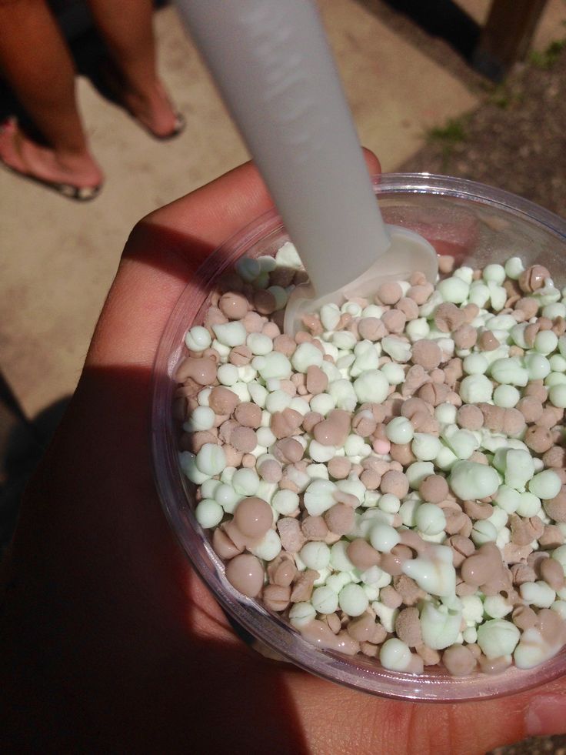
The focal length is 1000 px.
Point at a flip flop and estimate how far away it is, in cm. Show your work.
Pixel: (164, 136)
Edge pixels: (130, 117), (184, 128)
Size in pixels = √((184 − 130)² + (128 − 117)²) = 55 px
Actual size ≈ 8.5 cm
Depth = focal length × actual size ÷ size in pixels = 1000 × 8.5 ÷ 55 = 154.5 cm
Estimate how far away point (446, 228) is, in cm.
102.6
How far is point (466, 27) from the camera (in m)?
1.61
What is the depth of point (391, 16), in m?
1.62
